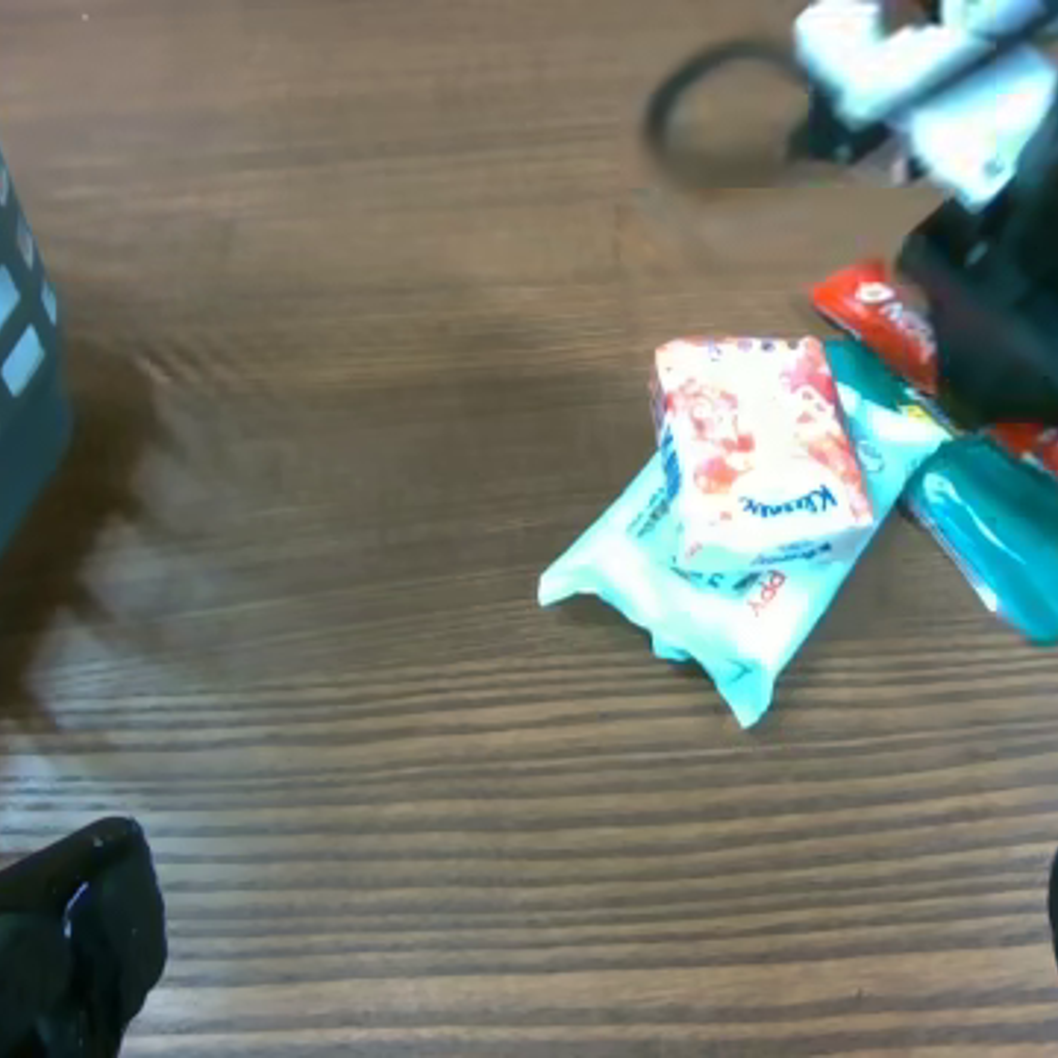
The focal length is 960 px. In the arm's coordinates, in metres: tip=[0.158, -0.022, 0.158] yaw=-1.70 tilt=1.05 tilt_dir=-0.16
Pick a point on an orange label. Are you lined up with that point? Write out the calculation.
Orange label: pixel (880, 315)
Going straight down, the gripper lands at: (580, 1050)
Error right in the picture ≈ 0.109 m
Error up in the picture ≈ 0.251 m
Picture right, in the arm's axes = (cos(yaw), sin(yaw)) = (cos(-1.70), sin(-1.70)) = (-0.129, -0.992)
Picture up, in the arm's axes = (-sin(yaw), cos(yaw)) = (0.992, -0.129)
Move = error right × picture right + error up × picture up = 0.109 × (-0.129, -0.992) + 0.251 × (0.992, -0.129) = (0.235, -0.141) m
Goal = tip + move = (0.158, -0.022) + (0.235, -0.141) = (0.393, -0.163) m
Distance to move = √(0.235² + (-0.141)²) = 0.274 m
Lined up (within 0.02 m)? 0.274 ≥ 0.02, so no
